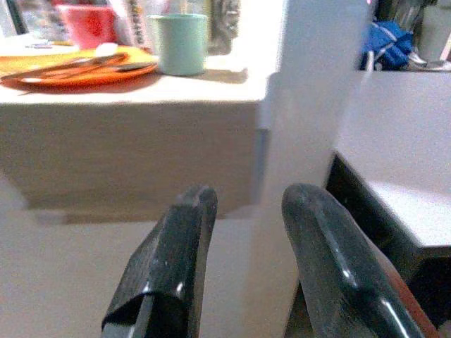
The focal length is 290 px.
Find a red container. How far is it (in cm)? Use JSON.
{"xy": [89, 24], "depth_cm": 57.6}
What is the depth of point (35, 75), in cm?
37.0
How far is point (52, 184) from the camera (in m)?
0.37
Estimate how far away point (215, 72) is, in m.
0.46
